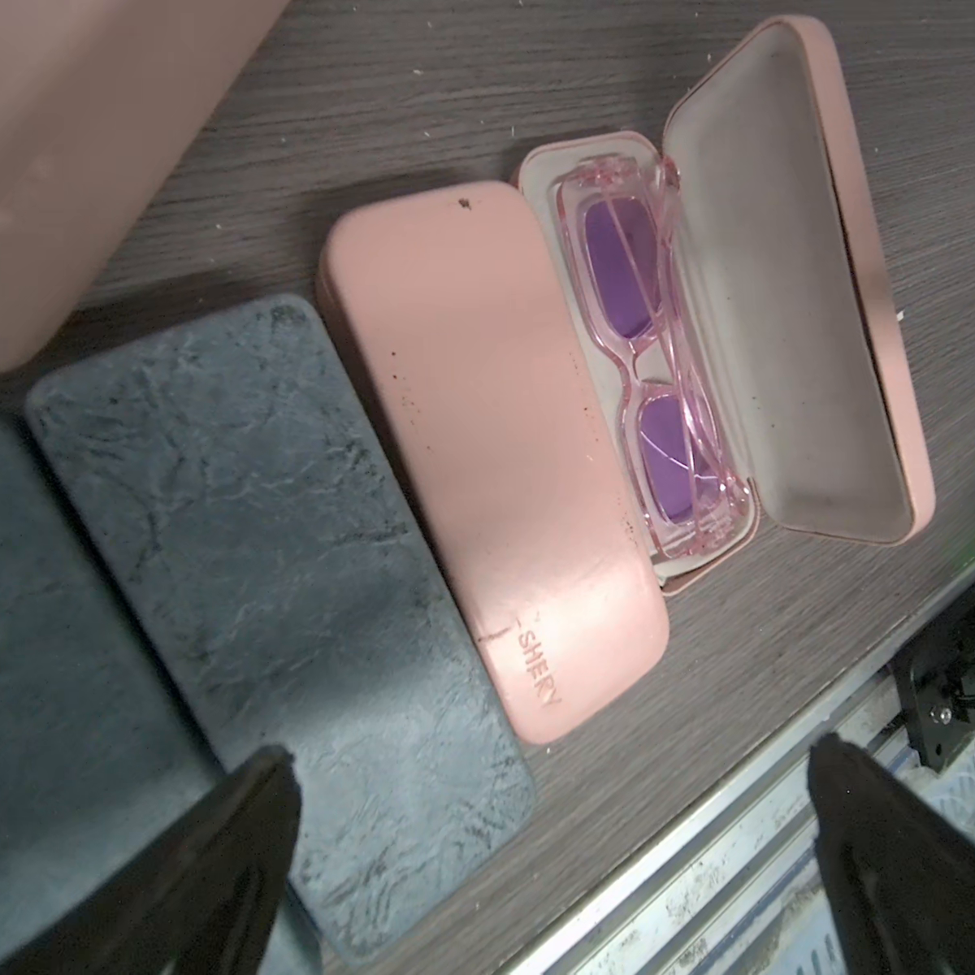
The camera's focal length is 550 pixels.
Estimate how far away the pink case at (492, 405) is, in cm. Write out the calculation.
Physical size ≈ 15.8 cm
Edges: (398, 199), (623, 690)
Size in the image = √((623 − 398)² + (690 − 199)²) = 540 px
Depth = focal length × physical size ÷ size in the image = 550 × 15.8 ÷ 540 = 16.1 cm
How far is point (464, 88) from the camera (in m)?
0.195
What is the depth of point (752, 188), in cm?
19.5
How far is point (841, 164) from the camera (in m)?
0.163
